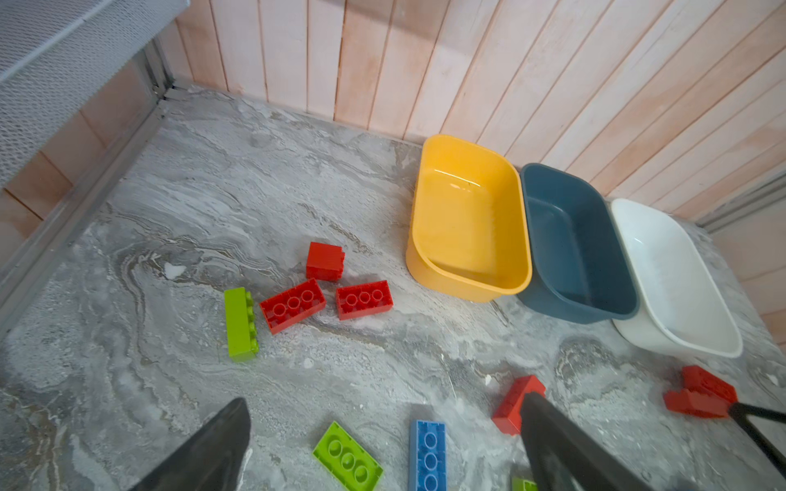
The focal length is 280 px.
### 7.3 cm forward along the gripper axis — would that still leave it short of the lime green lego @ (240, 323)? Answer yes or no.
Yes

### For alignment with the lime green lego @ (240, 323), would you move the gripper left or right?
Left

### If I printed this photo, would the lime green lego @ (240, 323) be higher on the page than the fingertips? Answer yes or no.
Yes

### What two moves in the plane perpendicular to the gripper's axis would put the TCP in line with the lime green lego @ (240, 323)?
Left by 14.2 cm, down by 9.3 cm

